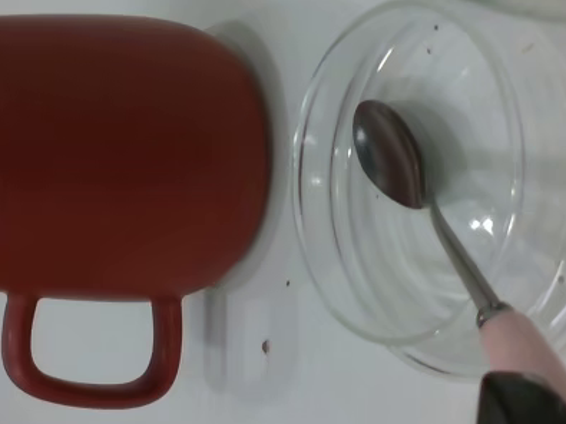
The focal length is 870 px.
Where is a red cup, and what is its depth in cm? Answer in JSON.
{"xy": [102, 148], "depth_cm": 24.0}
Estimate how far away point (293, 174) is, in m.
0.264
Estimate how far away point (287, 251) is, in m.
0.266
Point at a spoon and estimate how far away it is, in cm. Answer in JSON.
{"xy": [389, 152], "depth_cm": 20.9}
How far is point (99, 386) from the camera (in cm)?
28.3
